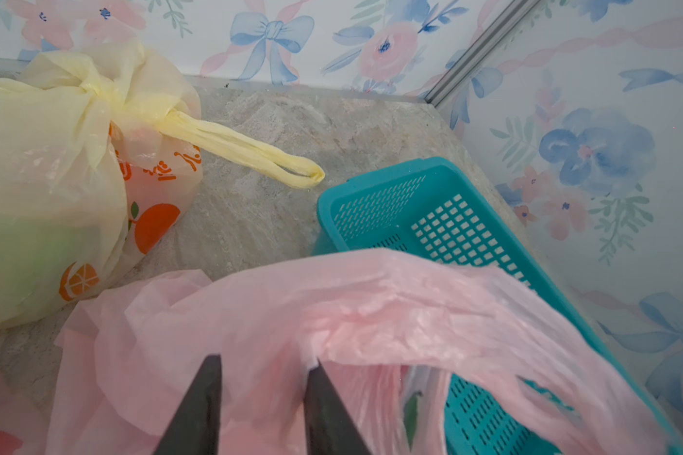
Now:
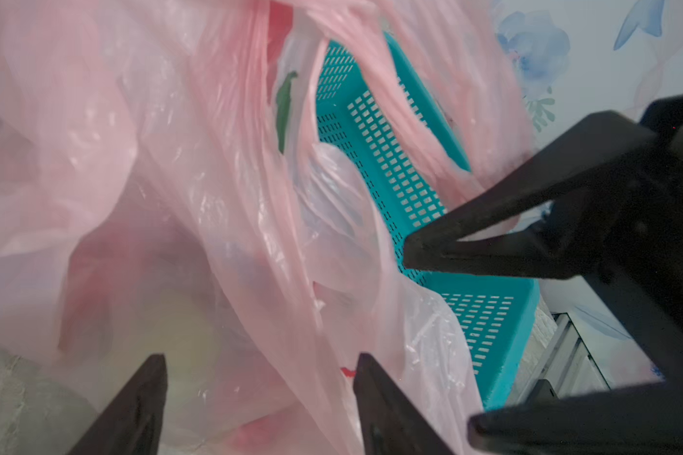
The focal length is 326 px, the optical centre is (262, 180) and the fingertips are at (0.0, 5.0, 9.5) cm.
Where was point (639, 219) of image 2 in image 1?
out of view
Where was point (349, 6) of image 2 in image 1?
[488, 369]
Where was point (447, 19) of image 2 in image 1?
[561, 370]
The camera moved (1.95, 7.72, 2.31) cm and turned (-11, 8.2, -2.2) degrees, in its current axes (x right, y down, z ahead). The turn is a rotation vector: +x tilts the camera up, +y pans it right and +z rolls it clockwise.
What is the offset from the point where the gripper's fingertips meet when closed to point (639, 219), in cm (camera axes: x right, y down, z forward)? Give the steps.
In image 1: out of view, so can't triangulate
Estimated depth: about 11.5 cm
Right of the camera = (x - centre x) * depth / focal length = (639 - 262) * 11.5 / 326 = 13.3 cm
Down from the camera = (y - centre y) * depth / focal length = (219 - 180) * 11.5 / 326 = 1.4 cm
Offset = (right, down, depth) - fingertips = (13.3, 1.4, 11.5) - (0.0, 5.0, 9.5) = (13.3, -3.6, 2.0) cm
Is that point where the fingertips would close? no
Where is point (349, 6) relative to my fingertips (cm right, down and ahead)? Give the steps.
In image 1: (488, 369)
Lens distortion: small
Corrected for the turn = (488, 369) rotated by (11, -8.2, 2.2) degrees = (405, 288)
Parallax in y = 288 - 6 = 282 px
Pixels from centre = 288 - 180 = 108 px
Depth = (focal length * move down - pixels from centre * move ahead) / parallax = (326 * 7.72 - 108 * 2.31) / 282 = (2516.72 - 249.48) / 282 = 2267.24 / 282 = 8.0 cm
Right of the camera: about 2.1 cm
Down from the camera: about -4.0 cm
Offset = (right, down, depth) - fingertips = (2.1, -4.0, 8.0) - (0.0, 5.0, 9.5) = (2.1, -9.0, -1.5) cm
Is that point where the fingertips would close? no
